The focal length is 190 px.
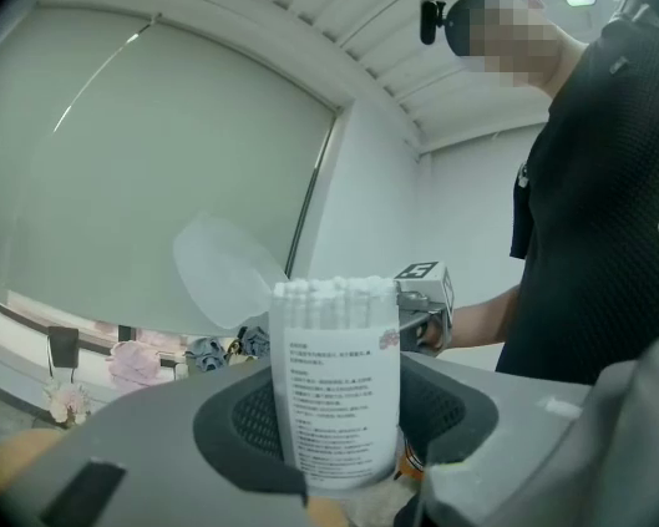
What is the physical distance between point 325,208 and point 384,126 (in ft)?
3.738

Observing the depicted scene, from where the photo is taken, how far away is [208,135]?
95.1 cm

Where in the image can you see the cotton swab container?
(331,348)

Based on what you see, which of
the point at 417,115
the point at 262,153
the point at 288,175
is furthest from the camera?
the point at 417,115

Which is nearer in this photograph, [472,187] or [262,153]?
[262,153]

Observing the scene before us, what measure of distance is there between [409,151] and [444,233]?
994 millimetres

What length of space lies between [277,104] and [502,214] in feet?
6.644

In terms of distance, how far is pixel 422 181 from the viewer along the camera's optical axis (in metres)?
1.805

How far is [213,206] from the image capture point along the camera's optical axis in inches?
40.81

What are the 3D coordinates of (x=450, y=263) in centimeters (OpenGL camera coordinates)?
(106.7, -0.7, -146.9)

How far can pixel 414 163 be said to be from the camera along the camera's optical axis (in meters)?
1.805

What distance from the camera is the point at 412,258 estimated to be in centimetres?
175.3

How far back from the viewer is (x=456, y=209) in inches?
58.98

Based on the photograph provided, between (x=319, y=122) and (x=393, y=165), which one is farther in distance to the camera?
(x=393, y=165)

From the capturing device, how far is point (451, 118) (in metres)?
1.402

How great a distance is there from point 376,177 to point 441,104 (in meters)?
1.089

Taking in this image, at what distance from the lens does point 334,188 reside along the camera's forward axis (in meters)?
1.231

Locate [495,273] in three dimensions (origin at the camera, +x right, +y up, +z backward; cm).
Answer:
(129.4, -9.1, -115.7)
